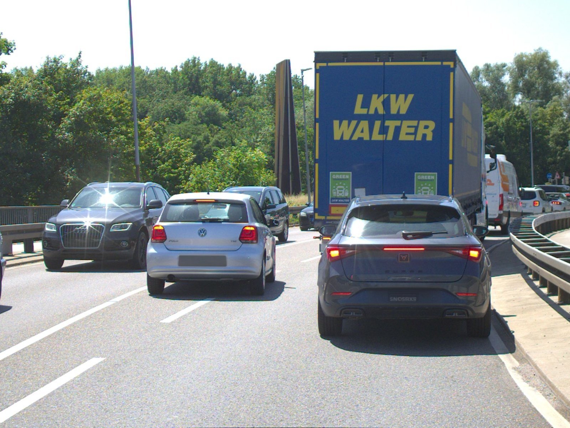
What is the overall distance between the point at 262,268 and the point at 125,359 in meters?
6.02

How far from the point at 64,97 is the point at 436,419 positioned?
38.4 metres

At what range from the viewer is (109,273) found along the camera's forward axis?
21.2 metres

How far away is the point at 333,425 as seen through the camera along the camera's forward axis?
7831 mm

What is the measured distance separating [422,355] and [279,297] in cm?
578

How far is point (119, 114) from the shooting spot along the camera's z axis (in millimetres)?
46180

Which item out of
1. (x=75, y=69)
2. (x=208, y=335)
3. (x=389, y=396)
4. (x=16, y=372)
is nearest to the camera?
(x=389, y=396)

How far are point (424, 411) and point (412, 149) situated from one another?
13806 millimetres

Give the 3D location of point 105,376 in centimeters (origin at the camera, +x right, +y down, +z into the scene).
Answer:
(-144, 129, 978)

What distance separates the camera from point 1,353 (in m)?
11.0

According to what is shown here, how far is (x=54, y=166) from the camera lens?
43234 millimetres

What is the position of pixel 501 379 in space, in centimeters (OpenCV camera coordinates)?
(173, 131, 979)

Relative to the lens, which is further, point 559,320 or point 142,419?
point 559,320

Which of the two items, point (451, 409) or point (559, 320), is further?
point (559, 320)

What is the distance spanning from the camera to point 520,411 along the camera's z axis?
8.34 metres

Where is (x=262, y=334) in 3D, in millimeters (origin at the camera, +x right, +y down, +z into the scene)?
(-241, 1244, 12714)

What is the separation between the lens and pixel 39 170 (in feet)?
142

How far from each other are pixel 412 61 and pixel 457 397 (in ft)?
44.7

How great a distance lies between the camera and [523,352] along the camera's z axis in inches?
443

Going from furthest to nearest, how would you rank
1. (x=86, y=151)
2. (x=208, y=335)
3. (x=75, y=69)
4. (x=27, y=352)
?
(x=75, y=69) > (x=86, y=151) > (x=208, y=335) > (x=27, y=352)

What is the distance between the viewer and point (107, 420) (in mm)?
8061

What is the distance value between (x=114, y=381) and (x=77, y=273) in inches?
464
